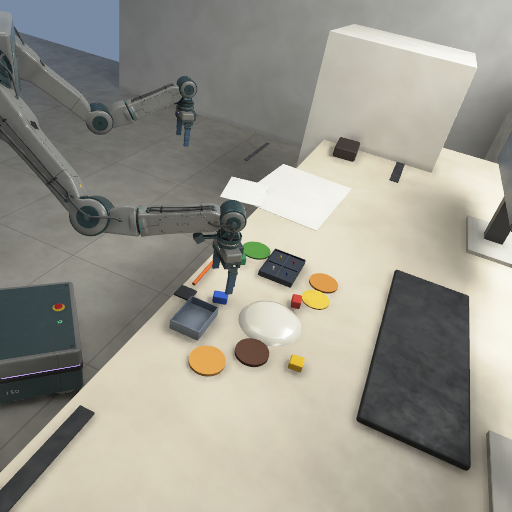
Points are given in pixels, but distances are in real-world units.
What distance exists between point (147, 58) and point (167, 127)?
1.021m

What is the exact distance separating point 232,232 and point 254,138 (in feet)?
12.283

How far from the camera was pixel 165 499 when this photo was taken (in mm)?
851

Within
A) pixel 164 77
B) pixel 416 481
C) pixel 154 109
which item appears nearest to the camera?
pixel 416 481

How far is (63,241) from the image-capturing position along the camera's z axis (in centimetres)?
269.2

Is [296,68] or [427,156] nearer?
[427,156]

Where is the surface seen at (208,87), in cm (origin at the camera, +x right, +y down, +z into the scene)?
(-51.9, -184.3, 482.7)

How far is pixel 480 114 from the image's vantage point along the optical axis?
12.988 feet

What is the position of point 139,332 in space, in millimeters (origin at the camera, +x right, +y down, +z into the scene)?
(-313, 206, 1186)

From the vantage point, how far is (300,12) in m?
4.123

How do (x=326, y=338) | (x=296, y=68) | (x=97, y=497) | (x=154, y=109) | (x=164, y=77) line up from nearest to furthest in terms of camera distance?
(x=97, y=497), (x=326, y=338), (x=154, y=109), (x=296, y=68), (x=164, y=77)

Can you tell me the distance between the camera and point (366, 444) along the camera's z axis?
1.027 meters

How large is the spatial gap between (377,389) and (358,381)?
0.188ft

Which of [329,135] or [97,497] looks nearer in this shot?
[97,497]

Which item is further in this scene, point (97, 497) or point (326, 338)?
point (326, 338)

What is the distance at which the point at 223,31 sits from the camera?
4477 mm

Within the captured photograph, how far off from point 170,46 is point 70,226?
2851mm

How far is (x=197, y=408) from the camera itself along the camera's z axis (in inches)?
40.42

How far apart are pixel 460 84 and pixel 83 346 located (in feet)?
7.607

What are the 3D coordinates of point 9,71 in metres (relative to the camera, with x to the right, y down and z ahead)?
(-0.596, -0.446, 1.067)

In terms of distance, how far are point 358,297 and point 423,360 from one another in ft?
1.003

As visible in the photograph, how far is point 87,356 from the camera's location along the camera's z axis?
2027mm

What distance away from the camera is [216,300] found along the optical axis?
52.15 inches
